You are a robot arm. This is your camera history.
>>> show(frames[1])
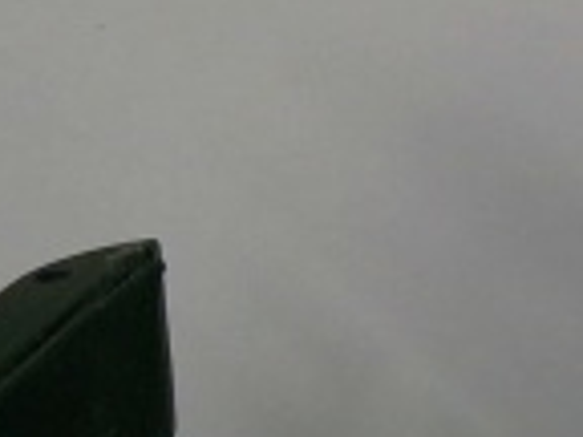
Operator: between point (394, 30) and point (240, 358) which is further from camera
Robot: point (394, 30)
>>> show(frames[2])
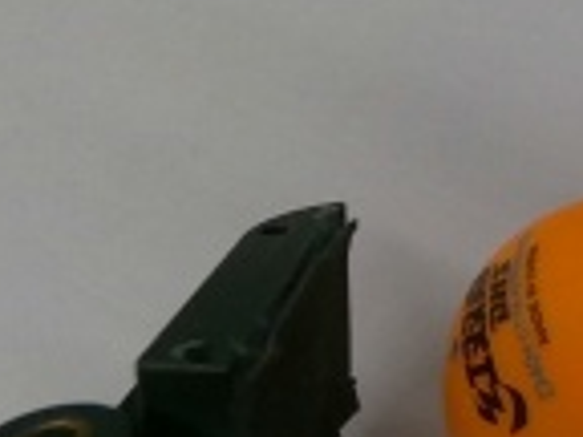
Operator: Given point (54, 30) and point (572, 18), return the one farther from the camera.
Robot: point (54, 30)
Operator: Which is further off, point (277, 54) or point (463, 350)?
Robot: point (277, 54)
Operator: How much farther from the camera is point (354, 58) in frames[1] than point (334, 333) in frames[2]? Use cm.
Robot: 9.3 centimetres
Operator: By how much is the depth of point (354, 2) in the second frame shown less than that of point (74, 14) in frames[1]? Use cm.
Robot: 5.6 centimetres
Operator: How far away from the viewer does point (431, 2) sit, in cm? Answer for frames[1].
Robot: 18.5 centimetres
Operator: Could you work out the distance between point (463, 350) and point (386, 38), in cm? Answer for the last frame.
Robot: 7.7 centimetres
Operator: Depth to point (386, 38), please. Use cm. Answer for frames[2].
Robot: 14.8 centimetres
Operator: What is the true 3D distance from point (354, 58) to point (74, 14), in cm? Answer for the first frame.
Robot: 6.7 centimetres
